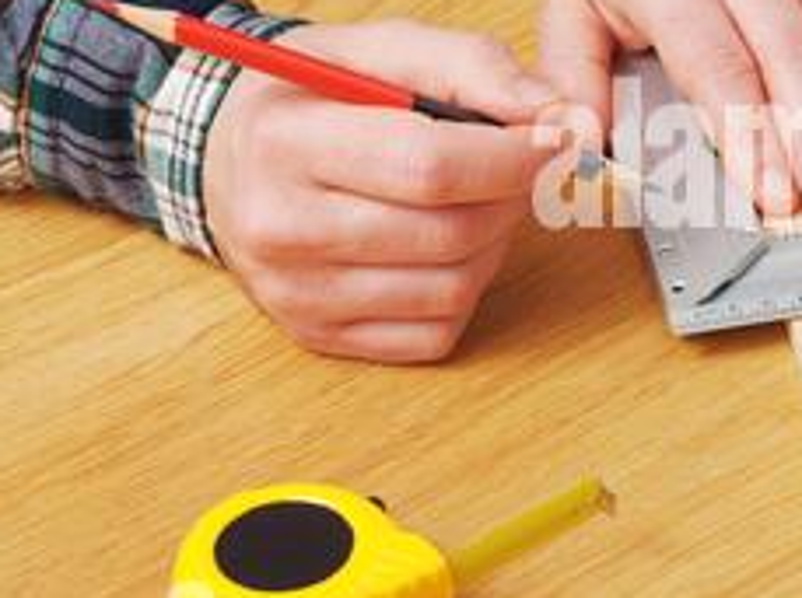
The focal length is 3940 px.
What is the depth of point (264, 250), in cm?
125.0
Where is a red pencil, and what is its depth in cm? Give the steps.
Pixel: (309, 68)
Opposite edges: (92, 5), (632, 173)
Size in pixels = sqrt((632 - 92)^2 + (173 - 5)^2) = 566 px
Real size ≈ 17.7 cm
Depth = focal length * real size / size in pixels = 3940 * 17.7 / 566 = 123.2 cm
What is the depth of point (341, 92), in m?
1.238
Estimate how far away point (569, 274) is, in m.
1.281
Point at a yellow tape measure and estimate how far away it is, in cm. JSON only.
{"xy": [330, 582], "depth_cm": 112.7}
